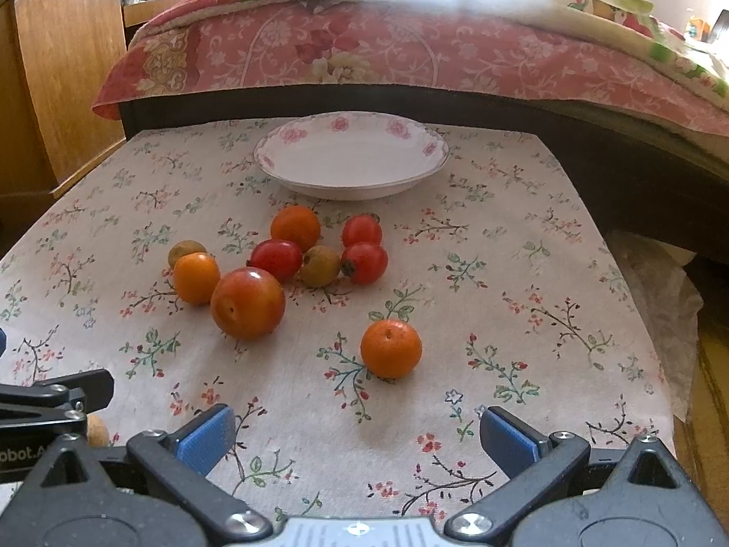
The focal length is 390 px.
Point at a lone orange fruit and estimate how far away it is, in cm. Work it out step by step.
Pixel: (390, 349)
Endpoints: (373, 374), (407, 323)
Apparent size = √((407 − 373)² + (374 − 323)²) = 61 px
True size ≈ 3.2 cm
Depth = focal length × true size ÷ apparent size = 390 × 3.2 ÷ 61 = 20.5 cm
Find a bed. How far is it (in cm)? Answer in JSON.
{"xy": [406, 48], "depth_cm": 38.2}
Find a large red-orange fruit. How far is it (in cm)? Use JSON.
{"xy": [248, 302], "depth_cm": 20.2}
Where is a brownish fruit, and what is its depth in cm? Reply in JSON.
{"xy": [186, 251], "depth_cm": 24.9}
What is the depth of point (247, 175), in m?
0.36
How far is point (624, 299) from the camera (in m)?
0.24
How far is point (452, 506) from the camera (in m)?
0.16
